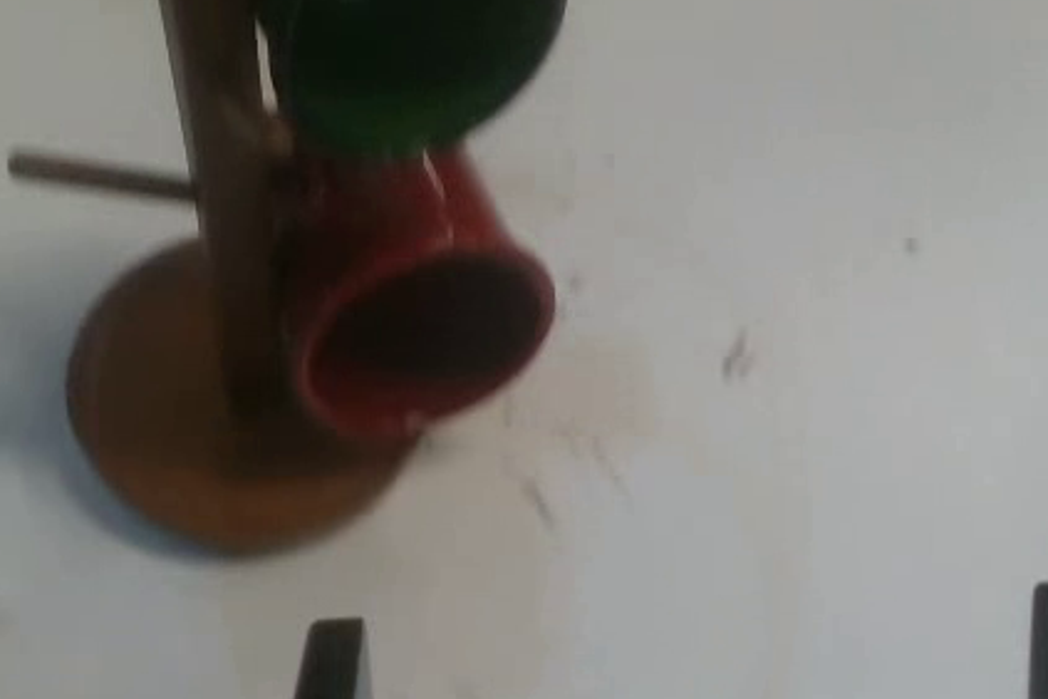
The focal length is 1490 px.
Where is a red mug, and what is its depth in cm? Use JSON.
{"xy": [419, 308], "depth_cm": 58.3}
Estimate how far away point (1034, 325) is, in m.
0.635
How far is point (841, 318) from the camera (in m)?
0.634
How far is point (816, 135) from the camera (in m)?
0.688
